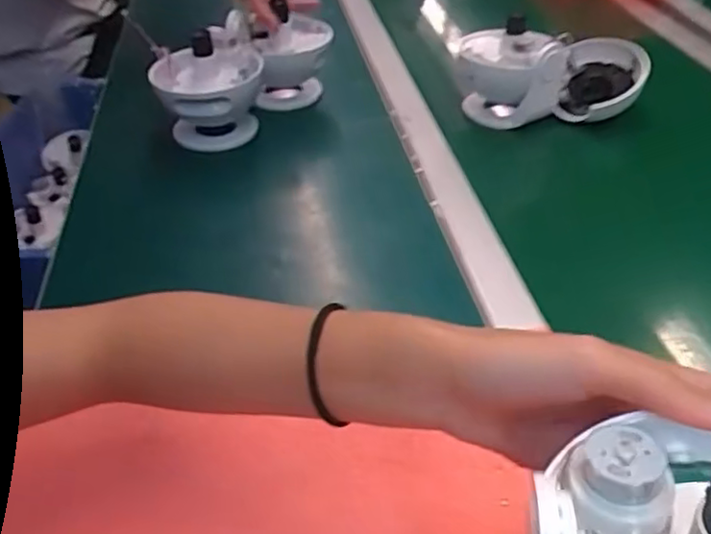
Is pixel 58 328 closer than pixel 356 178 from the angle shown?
Yes

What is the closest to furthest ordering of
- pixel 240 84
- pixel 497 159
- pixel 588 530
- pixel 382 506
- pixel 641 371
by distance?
pixel 588 530 → pixel 641 371 → pixel 382 506 → pixel 240 84 → pixel 497 159

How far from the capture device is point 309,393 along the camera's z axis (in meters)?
0.317

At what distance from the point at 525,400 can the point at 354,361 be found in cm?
7.8

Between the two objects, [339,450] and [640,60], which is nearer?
[339,450]

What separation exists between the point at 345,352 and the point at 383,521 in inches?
5.29

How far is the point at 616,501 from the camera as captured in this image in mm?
207

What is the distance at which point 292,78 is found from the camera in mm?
798

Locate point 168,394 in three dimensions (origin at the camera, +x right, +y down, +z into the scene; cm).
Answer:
(-10.0, 6.8, 35.2)

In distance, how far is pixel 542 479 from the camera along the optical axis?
0.212 metres

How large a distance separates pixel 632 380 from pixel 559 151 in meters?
0.717

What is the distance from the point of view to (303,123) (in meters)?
0.792

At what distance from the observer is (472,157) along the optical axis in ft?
3.182

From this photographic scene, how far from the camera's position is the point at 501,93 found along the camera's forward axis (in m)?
0.754

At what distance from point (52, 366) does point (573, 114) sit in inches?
24.64

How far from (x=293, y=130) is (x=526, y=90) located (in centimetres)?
26.9

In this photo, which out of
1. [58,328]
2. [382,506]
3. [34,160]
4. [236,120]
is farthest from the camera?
[34,160]

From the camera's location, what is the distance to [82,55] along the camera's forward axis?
124.8cm

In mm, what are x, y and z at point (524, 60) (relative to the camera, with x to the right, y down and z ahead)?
(180, -221, 704)

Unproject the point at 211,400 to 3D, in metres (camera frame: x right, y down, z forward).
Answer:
(-0.076, 0.071, 0.347)

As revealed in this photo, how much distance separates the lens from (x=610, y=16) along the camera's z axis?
108.8cm

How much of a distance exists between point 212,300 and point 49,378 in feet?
0.323

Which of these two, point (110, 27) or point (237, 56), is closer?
point (237, 56)
